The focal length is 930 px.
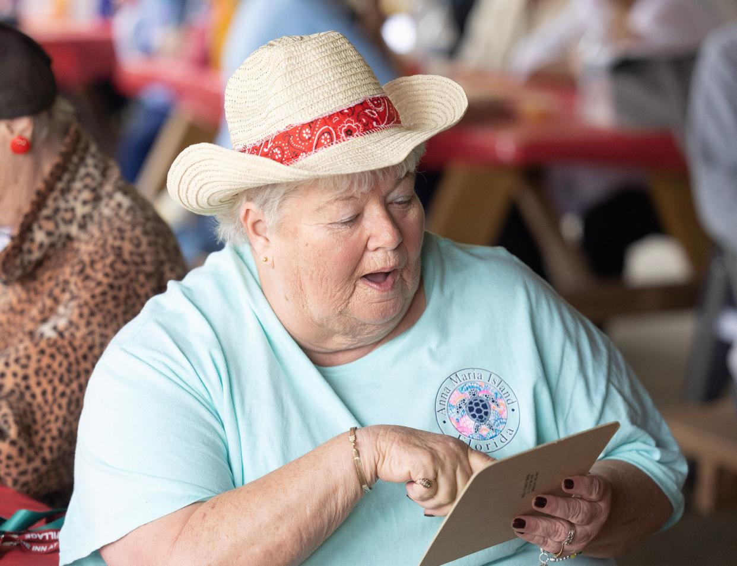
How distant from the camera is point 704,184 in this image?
123 inches

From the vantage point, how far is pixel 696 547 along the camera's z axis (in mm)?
3010

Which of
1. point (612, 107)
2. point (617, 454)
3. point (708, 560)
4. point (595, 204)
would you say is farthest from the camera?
point (595, 204)

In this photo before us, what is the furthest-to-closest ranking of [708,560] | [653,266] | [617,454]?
[653,266] → [708,560] → [617,454]

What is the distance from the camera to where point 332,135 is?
1439mm

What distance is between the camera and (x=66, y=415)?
1808 mm

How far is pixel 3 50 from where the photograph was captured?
1845 millimetres

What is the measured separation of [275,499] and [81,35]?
21.3 ft

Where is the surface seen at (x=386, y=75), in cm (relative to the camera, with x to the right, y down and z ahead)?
(7, -78, 352)

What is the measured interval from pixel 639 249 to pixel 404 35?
232 centimetres

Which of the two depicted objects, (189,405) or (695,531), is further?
(695,531)

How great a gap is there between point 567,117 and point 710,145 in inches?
27.2

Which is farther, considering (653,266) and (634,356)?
(653,266)

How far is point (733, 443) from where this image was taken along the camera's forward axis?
3020 millimetres

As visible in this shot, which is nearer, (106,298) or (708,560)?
(106,298)

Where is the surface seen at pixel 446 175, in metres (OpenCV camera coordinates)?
(0.36, -0.50, 4.31)

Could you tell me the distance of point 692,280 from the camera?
426cm

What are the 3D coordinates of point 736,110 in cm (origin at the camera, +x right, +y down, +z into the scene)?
(120, -57, 306)

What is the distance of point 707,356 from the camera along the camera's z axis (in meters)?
3.48

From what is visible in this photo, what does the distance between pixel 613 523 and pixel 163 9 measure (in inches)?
213

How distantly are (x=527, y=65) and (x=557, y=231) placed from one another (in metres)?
1.52

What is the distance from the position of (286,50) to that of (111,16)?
23.7 ft

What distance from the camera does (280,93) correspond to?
1442 mm
